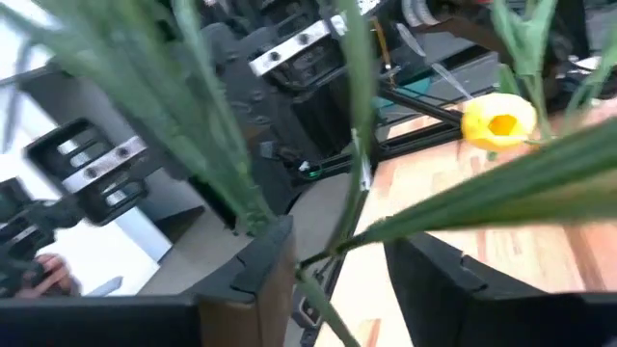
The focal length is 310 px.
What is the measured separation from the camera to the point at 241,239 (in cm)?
282.1

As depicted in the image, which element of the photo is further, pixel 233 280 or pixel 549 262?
pixel 549 262

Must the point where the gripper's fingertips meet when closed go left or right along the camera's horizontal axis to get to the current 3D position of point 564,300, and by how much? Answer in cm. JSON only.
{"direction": "right", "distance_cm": 2.1}

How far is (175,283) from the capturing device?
2.750 m

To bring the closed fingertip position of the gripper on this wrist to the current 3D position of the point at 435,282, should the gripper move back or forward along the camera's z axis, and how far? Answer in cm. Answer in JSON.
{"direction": "back", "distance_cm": 3.9}

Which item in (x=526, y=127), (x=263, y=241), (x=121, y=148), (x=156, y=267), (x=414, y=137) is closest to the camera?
(x=263, y=241)

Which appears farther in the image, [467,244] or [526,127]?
[467,244]

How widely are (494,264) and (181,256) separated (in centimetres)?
329.6

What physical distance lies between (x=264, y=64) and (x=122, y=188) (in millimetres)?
113

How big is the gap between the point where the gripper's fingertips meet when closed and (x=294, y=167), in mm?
791

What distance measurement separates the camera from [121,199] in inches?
7.43

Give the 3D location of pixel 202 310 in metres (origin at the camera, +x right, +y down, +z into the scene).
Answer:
(-0.013, 0.016, 0.036)

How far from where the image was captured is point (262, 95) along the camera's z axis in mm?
172

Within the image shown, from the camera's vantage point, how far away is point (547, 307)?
41 millimetres

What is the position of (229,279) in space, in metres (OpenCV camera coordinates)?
(-0.017, 0.021, 0.063)

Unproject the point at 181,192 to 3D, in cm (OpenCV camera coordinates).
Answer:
(-170.6, 23.5, 398.6)

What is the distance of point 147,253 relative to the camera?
3.189 meters

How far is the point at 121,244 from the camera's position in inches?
116.81

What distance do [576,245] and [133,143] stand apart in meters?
0.454

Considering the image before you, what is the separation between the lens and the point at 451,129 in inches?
26.82

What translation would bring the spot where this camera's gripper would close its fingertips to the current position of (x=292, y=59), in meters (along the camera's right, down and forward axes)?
(-0.023, -0.085, 0.072)

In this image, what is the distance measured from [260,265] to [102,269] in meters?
3.372

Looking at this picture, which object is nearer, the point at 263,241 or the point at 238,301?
the point at 238,301

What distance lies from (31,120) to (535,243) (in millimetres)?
3559

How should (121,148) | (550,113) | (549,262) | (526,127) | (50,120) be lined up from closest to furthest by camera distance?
(526,127) < (121,148) < (549,262) < (550,113) < (50,120)

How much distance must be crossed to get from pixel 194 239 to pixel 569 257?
351.8 centimetres

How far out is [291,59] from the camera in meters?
0.181
